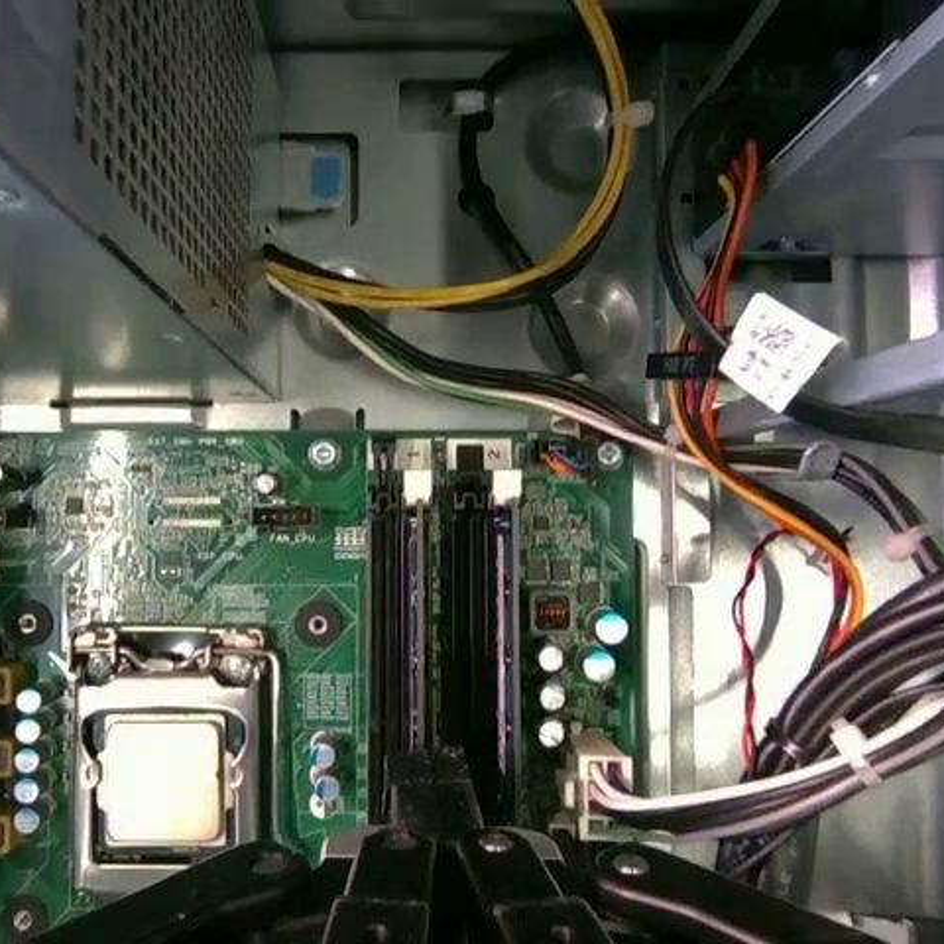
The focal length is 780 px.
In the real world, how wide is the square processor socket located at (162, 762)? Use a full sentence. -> Side to side, the width of the square processor socket located at (162, 762) is about 3.1 cm.
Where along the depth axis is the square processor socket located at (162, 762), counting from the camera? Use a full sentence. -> The camera sees the square processor socket located at (162, 762) at a depth of 19.1 cm.
